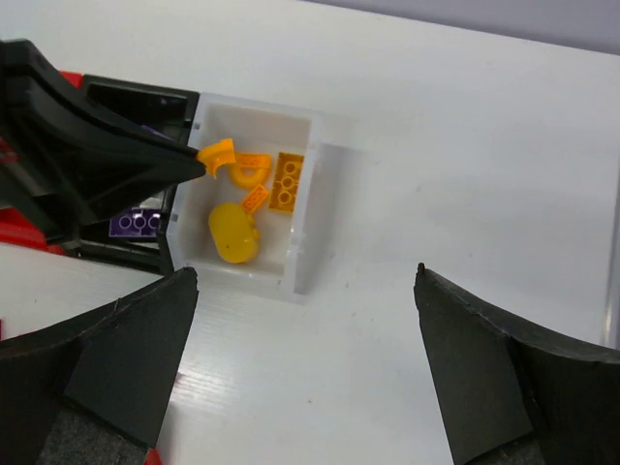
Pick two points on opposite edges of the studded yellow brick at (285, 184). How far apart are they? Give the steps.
Actual size ≈ 6.4 cm
Opposite edges: (280, 211), (291, 153)
Apparent size = √((291 - 280)² + (211 - 153)²) = 59 px
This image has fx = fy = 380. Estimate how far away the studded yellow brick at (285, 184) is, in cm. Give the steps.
Depth = focal length × actual size / apparent size = 380 × 6.4 / 59 = 41.2 cm
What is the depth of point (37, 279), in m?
0.421
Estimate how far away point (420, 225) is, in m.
0.413
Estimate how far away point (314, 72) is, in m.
0.447
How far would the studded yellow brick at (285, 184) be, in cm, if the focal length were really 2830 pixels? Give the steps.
Depth = focal length × actual size / apparent size = 2830 × 6.4 / 59 = 307.0 cm
